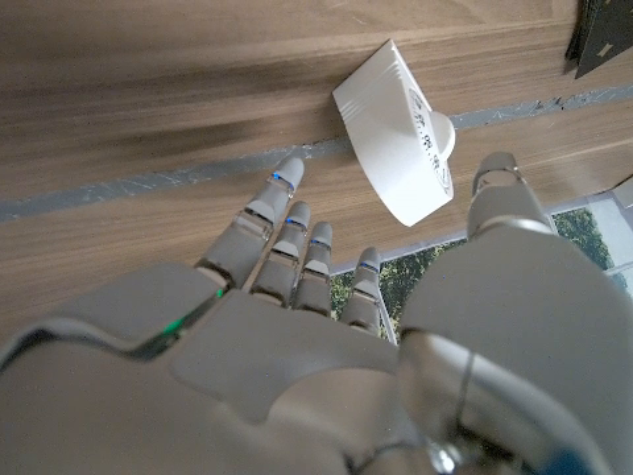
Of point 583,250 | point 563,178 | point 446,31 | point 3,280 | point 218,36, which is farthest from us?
point 583,250

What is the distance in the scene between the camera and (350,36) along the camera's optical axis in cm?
16.5

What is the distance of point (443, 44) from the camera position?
0.610 feet

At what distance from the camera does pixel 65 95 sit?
5.97 inches

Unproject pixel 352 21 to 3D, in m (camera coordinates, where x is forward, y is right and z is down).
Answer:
(0.159, 0.020, -0.106)

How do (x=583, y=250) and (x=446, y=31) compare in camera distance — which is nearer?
(x=446, y=31)

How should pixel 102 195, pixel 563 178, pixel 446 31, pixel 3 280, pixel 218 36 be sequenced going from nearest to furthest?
1. pixel 218 36
2. pixel 446 31
3. pixel 102 195
4. pixel 3 280
5. pixel 563 178

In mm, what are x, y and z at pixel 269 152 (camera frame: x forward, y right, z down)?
(219, -33, -57)

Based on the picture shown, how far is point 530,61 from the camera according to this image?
0.22 meters

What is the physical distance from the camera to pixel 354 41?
0.553ft

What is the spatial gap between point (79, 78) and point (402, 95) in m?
0.16

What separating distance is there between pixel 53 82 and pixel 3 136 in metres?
0.04

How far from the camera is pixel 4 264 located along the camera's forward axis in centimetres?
23.6

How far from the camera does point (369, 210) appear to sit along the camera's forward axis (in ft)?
1.13

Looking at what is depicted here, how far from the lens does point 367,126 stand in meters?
0.17

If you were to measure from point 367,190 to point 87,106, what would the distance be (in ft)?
0.73

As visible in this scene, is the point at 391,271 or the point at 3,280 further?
the point at 391,271

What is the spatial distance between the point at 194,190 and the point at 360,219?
0.640 feet

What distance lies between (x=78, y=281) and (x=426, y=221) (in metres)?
0.41

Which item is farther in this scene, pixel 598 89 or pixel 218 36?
pixel 598 89

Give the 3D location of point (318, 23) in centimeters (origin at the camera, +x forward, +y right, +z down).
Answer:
(15.5, 0.2, -10.2)

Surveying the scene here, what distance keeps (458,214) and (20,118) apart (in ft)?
1.54

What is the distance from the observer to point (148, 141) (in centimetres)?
18.4
